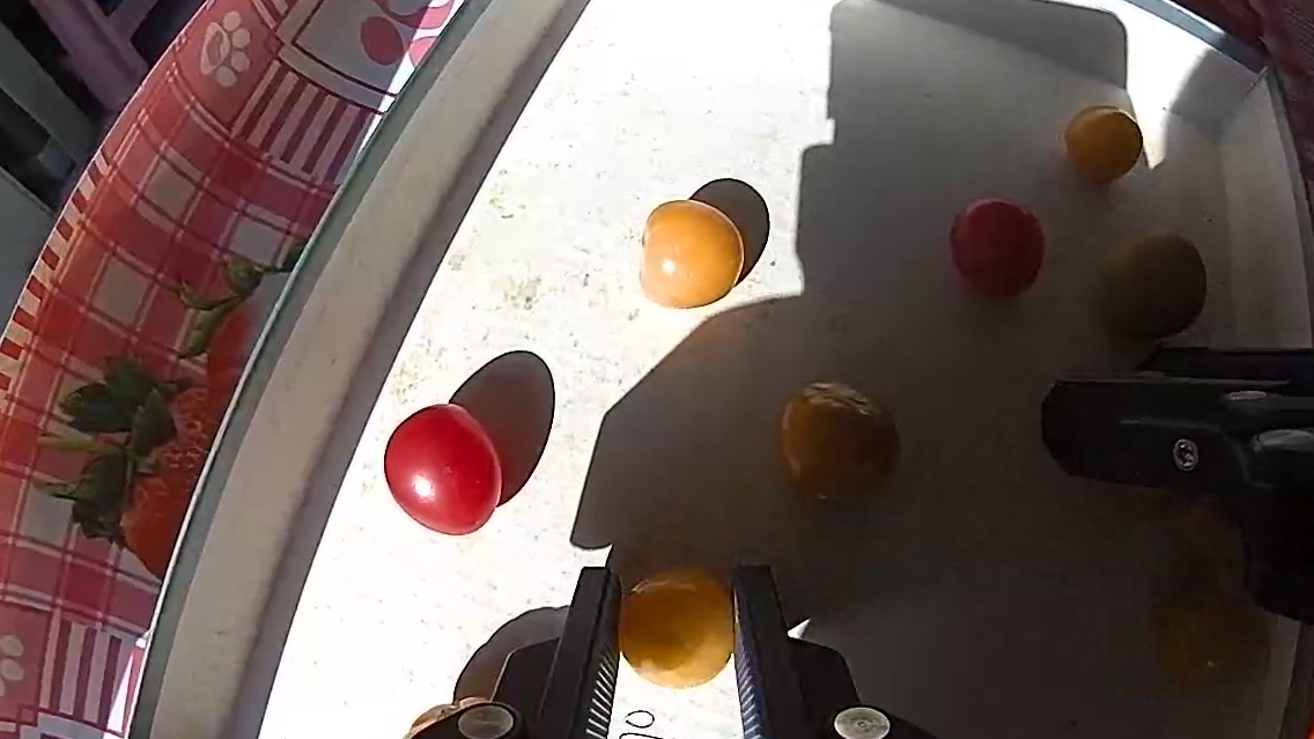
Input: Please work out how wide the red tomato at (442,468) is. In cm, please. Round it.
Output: 2 centimetres
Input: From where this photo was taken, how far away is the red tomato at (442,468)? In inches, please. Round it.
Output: 5 inches
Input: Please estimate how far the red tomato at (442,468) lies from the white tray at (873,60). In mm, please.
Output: 145 millimetres
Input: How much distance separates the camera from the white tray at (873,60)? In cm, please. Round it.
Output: 17 centimetres
